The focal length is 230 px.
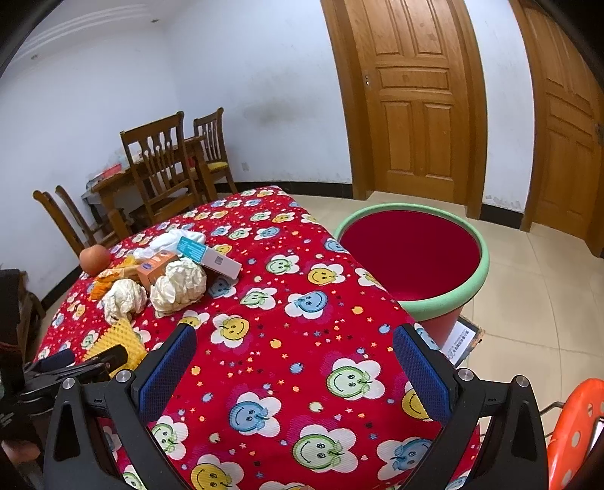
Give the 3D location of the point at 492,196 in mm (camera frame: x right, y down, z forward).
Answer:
(1280, -406, 1082)

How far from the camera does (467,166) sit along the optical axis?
1.24 meters

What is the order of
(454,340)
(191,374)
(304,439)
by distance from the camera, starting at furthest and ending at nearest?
(454,340) > (191,374) > (304,439)

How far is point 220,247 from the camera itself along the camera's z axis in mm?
327

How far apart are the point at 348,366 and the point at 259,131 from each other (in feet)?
6.84

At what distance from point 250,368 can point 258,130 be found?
2.08 meters

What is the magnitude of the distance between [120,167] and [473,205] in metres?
2.40

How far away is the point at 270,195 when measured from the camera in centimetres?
48.3

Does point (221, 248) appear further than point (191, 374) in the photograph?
Yes

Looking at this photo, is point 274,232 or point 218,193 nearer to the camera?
point 274,232

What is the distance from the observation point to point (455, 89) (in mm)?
966

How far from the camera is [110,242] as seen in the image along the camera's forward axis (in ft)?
3.48

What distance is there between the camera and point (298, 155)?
5.876 feet

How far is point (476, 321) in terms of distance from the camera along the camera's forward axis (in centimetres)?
68.3

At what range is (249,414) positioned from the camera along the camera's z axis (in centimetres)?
13.1

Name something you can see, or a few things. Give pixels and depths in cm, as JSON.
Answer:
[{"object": "bin", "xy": [479, 279], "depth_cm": 21.4}]

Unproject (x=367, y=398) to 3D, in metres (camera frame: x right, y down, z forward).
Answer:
(0.046, 0.091, 0.126)

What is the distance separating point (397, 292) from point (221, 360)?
1.408 feet
